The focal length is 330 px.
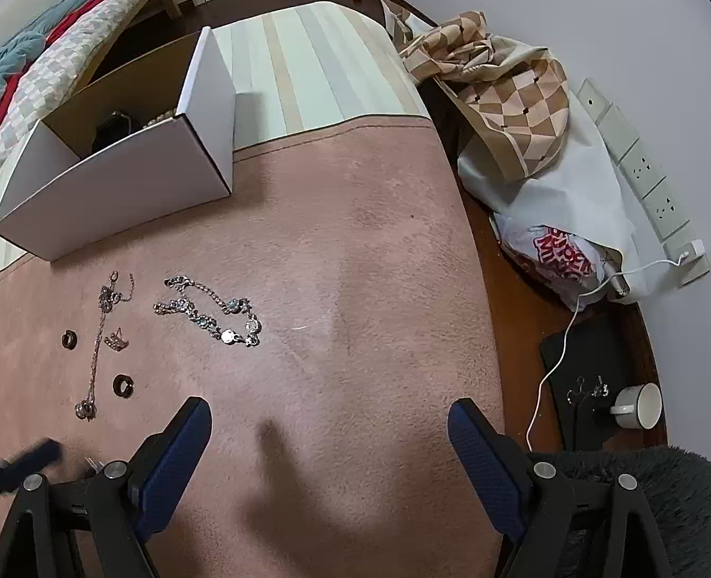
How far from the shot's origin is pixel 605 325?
570mm

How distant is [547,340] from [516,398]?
13.5 centimetres

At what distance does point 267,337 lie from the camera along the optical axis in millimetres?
158

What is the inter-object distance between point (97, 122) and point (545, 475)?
363 millimetres

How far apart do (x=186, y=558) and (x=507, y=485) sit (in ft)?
0.554

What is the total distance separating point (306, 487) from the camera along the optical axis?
0.132m

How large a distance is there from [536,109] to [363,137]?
1.692 ft

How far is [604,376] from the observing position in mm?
533

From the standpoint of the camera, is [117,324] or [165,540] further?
[117,324]

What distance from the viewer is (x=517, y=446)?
78mm

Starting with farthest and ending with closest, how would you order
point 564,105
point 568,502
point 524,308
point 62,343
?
point 524,308 → point 564,105 → point 62,343 → point 568,502

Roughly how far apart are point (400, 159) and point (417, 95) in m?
0.084

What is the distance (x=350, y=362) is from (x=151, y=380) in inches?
4.39

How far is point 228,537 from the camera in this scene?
0.121 m

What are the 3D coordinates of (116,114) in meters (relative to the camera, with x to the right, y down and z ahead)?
(-0.189, -0.148, 0.186)

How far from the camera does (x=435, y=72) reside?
0.488m

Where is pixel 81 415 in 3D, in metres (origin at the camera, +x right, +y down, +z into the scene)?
(-0.173, 0.078, 0.142)

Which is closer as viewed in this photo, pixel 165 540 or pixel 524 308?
pixel 165 540

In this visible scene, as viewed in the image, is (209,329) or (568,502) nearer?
(568,502)

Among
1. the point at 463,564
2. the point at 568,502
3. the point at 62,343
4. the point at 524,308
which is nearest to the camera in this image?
the point at 568,502

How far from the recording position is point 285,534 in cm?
12.3

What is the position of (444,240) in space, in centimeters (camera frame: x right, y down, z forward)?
(4.9, -2.7, 17.4)

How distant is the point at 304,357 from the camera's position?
15.4 centimetres
